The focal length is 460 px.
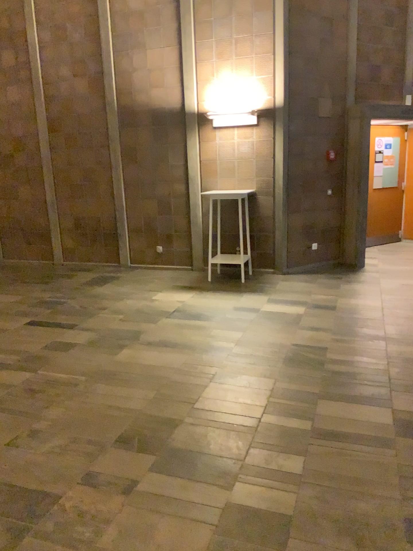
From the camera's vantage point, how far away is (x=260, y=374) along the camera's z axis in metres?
3.37

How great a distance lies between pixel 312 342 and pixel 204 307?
1.41 metres

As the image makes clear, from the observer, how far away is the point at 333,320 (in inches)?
175

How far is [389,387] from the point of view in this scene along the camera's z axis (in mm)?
3109

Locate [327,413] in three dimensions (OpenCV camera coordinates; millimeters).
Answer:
(747, 884, 2811)

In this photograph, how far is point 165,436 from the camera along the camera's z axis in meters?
2.62

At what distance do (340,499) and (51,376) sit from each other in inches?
88.0

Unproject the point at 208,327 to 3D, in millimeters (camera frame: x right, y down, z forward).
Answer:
(29, 553, 4383)

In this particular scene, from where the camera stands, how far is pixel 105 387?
323 centimetres

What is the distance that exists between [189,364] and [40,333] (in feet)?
5.36

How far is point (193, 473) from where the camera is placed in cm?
231

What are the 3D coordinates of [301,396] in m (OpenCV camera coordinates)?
(0.64, 0.84, 3.04)

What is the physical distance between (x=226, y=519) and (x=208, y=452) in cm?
49

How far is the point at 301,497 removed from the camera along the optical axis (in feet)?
6.97

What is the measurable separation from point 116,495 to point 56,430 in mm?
735

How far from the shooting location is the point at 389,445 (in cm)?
247

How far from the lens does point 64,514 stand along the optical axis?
206 cm
